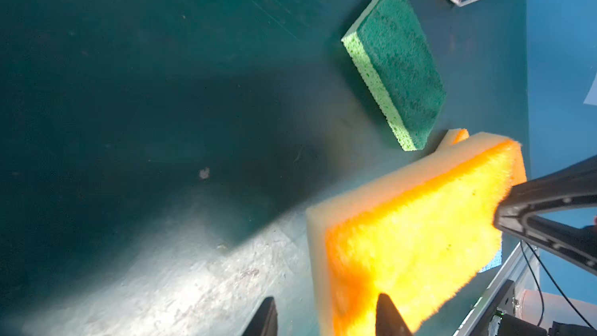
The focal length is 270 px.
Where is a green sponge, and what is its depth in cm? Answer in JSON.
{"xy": [385, 42], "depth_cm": 20.0}
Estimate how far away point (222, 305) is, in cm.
14.5
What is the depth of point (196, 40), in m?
0.133
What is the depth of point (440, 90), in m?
0.255
